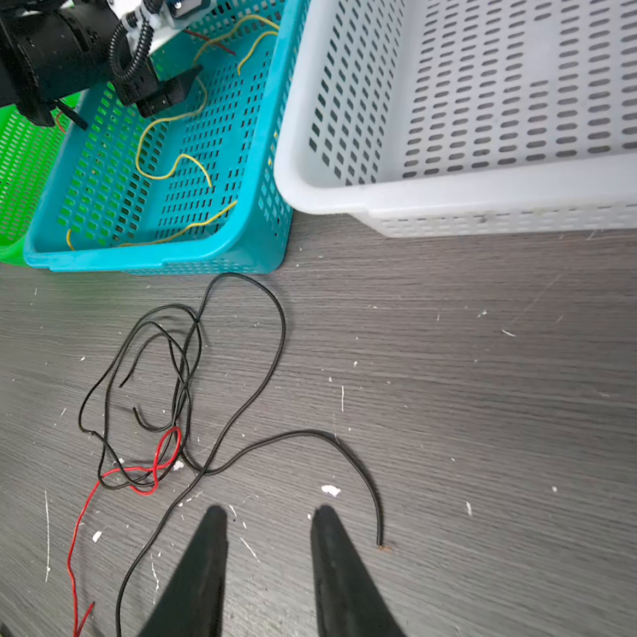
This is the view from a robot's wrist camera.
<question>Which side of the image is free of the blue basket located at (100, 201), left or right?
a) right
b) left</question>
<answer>a) right</answer>
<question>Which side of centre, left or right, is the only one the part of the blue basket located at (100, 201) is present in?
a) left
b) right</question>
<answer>a) left</answer>
